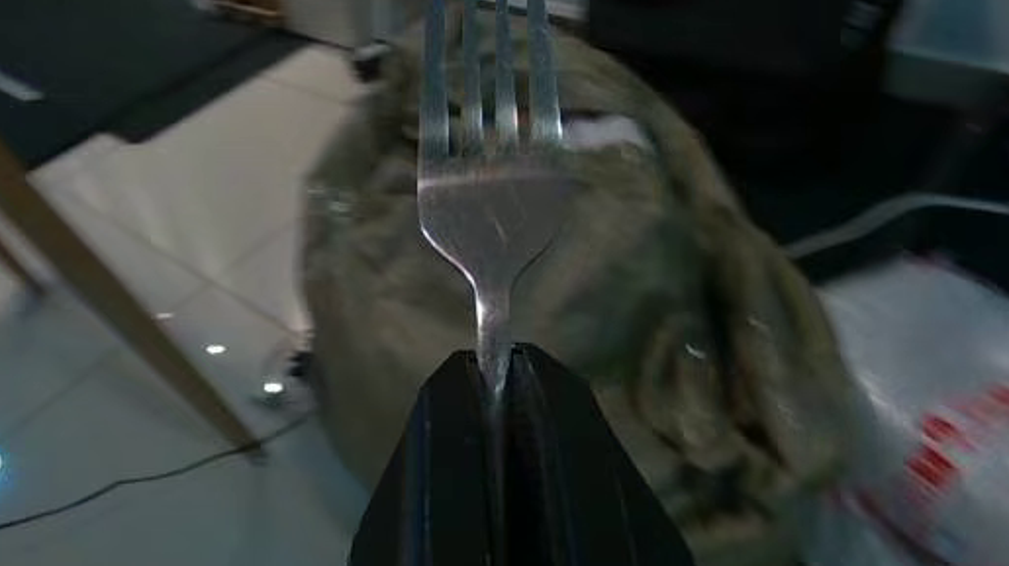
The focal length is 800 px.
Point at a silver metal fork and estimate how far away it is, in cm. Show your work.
Pixel: (494, 190)
Edge pixels: (418, 183), (569, 183)
Size in pixels = 569 - 418 = 151 px
True size ≈ 2.5 cm
Distance = focal length × true size / size in pixels = 800 × 2.5 / 151 = 13.2 cm
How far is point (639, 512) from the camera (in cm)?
7.6
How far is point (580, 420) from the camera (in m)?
0.087
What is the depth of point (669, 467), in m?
0.622
